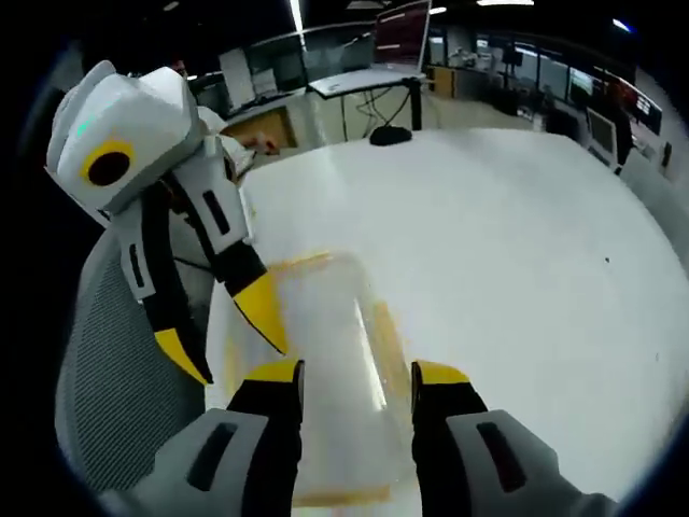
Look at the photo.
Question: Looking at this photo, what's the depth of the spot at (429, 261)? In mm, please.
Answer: 245 mm

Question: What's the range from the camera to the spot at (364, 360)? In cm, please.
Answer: 18.9 cm

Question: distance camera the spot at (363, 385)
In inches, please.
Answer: 6.9 in

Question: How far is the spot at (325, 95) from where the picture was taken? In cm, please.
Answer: 41.0 cm

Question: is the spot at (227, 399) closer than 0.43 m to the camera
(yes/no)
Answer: yes

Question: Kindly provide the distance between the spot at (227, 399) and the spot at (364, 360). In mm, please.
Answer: 148 mm

